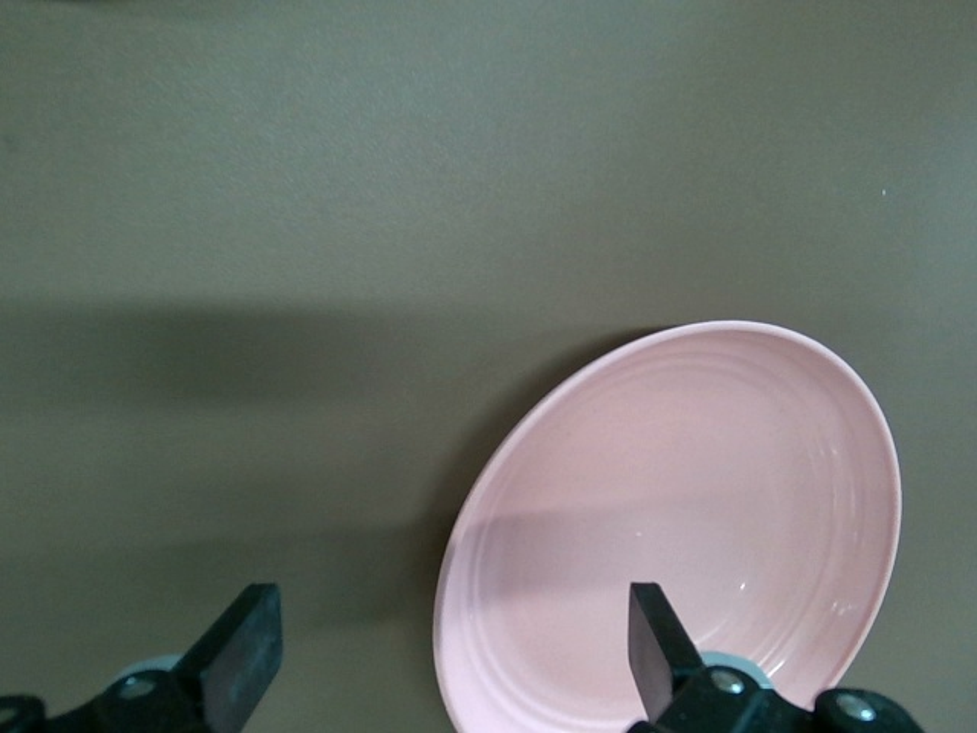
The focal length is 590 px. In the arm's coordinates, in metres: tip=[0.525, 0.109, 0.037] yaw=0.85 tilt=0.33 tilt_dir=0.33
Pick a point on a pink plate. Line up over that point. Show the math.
Pink plate: at (713, 461)
Spot straight below the gripper: (440, 557)
Offset right in the image ≈ 0.117 m
Offset up in the image ≈ 0.006 m
Image right, in the arm's axes = (cos(yaw), sin(yaw)) = (cos(0.85), sin(0.85)) = (0.660, 0.751)
Image up, in the arm's axes = (-sin(yaw), cos(yaw)) = (-0.751, 0.660)
Move = offset right · image right + offset up · image up = 0.117 · (0.660, 0.751) + 0.006 · (-0.751, 0.660) = (0.073, 0.092) m
New position = tip + move = (0.525, 0.109) + (0.073, 0.092) = (0.598, 0.201) m
Distance to move = √(0.073² + 0.092²) = 0.117 m
Lined up before moving (within 0.02 m)? 0.117 ≥ 0.02, so no
